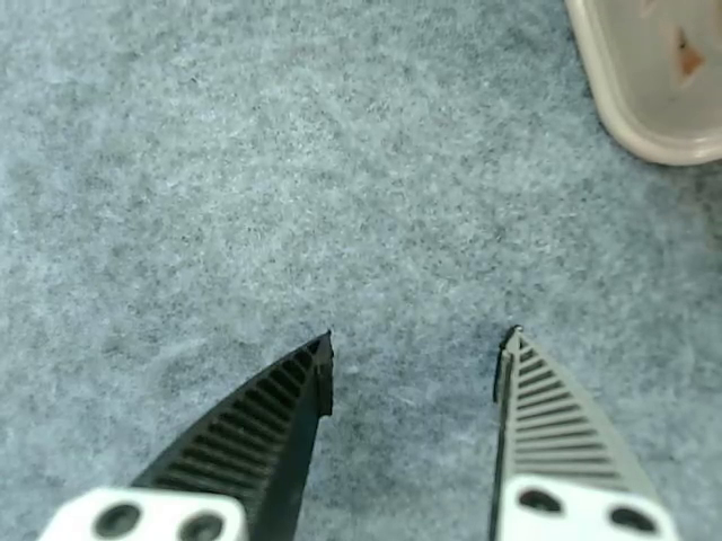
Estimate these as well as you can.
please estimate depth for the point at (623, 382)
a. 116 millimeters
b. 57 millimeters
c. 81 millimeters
a.
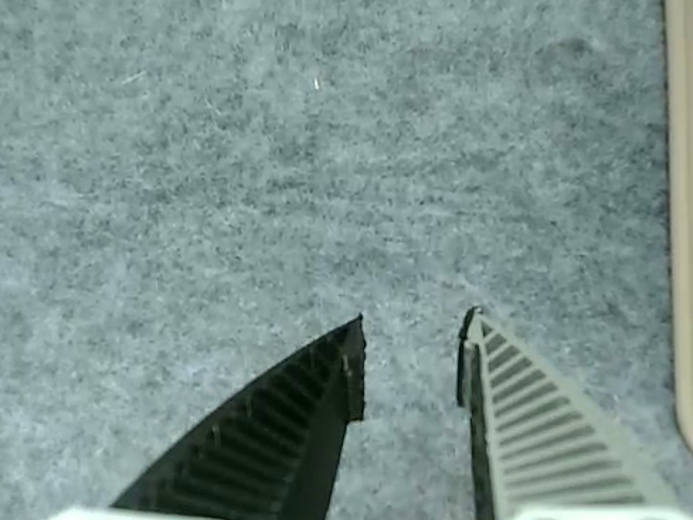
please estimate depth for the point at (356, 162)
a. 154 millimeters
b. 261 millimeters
a.
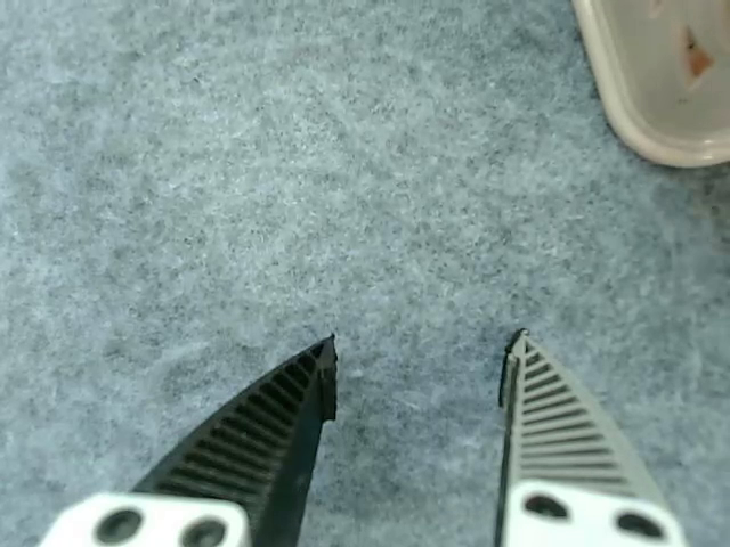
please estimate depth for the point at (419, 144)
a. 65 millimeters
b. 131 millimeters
b.
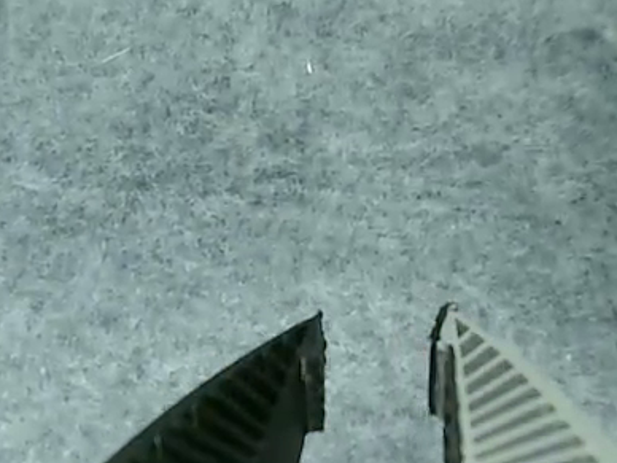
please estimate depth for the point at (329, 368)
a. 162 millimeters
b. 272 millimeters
a.
